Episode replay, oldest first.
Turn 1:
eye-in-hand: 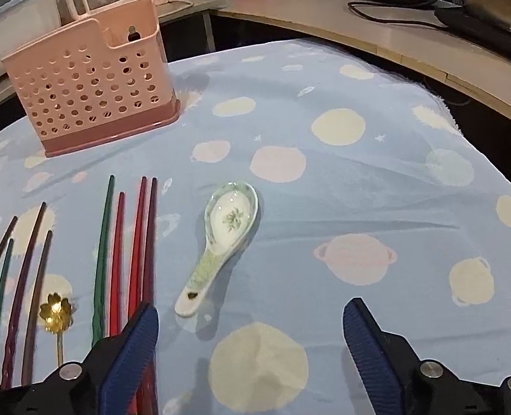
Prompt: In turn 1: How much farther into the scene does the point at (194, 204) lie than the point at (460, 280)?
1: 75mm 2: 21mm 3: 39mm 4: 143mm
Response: 1

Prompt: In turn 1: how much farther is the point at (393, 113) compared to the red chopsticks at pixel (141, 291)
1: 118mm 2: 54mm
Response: 1

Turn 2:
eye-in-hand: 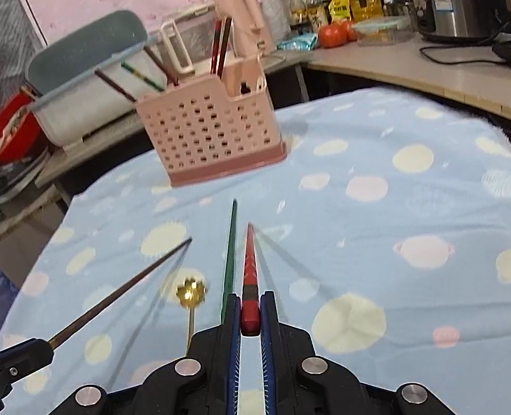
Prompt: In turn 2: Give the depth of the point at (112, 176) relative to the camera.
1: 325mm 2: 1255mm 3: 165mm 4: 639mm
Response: 4

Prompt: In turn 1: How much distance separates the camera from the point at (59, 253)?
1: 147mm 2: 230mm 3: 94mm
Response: 2

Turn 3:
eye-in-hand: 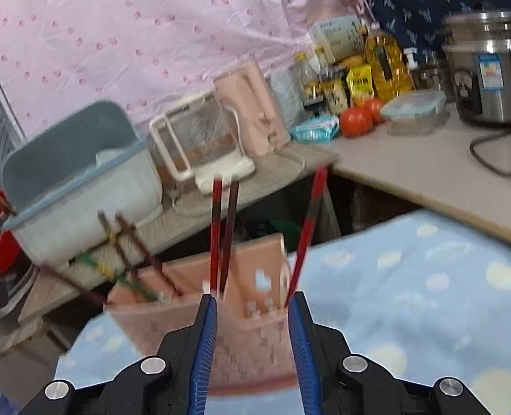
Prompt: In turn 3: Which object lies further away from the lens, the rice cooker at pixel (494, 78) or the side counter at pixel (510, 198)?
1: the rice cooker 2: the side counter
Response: 1

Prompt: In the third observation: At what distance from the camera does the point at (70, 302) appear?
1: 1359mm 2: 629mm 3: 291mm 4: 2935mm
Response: 2

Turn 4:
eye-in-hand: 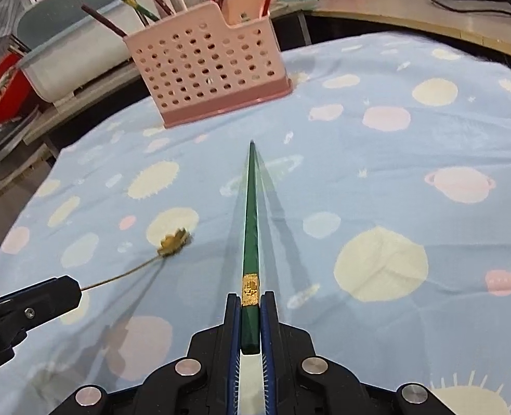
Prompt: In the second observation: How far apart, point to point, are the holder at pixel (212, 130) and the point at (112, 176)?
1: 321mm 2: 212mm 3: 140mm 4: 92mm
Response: 1

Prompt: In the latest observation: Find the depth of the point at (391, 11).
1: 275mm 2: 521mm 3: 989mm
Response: 2

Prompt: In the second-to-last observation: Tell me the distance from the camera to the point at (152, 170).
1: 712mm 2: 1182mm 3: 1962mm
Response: 1

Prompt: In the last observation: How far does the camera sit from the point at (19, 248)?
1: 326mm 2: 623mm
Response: 1

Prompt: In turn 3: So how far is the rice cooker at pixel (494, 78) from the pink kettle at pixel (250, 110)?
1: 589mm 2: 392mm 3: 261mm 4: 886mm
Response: 1

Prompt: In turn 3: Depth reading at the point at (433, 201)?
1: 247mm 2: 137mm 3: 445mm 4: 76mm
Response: 3

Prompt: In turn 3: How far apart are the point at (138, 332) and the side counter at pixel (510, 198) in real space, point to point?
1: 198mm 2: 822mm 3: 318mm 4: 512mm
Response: 4

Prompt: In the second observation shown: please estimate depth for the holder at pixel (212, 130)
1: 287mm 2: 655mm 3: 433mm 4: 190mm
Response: 3

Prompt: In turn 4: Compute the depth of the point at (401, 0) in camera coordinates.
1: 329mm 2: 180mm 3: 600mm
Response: 3

